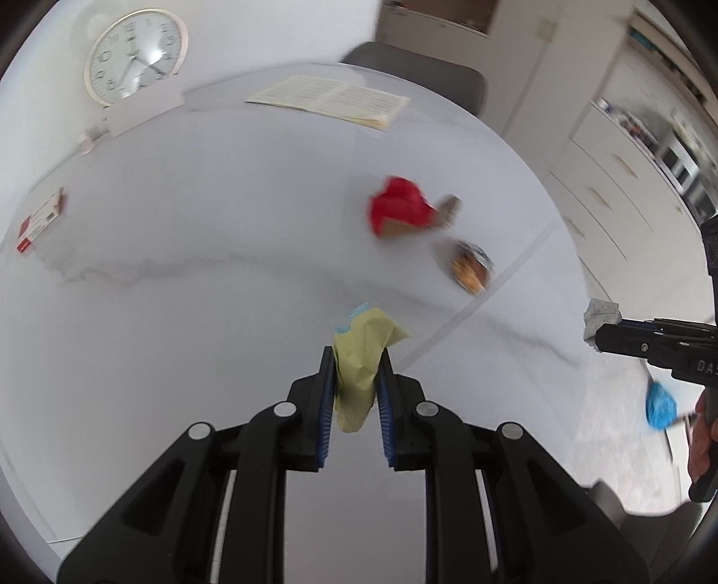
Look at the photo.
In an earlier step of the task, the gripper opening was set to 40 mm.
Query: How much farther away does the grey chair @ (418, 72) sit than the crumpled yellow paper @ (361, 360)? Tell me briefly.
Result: About 53.3 cm further away.
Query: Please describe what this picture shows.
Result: A black two-fingered gripper holds a crumpled yellow item above a white table on which several small objects are scattered, with cabinets and drawers in the background.
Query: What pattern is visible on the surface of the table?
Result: The surface has grey, marble-like veining on a white background.
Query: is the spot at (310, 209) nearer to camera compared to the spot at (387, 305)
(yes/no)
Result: no
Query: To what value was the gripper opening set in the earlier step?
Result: 40 mm
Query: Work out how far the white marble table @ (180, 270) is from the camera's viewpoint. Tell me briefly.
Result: Roughly 24.7 cm.
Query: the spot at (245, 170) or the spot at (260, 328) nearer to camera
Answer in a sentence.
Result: The spot at (260, 328) is closer to the camera.
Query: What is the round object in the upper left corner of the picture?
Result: An analogue clock
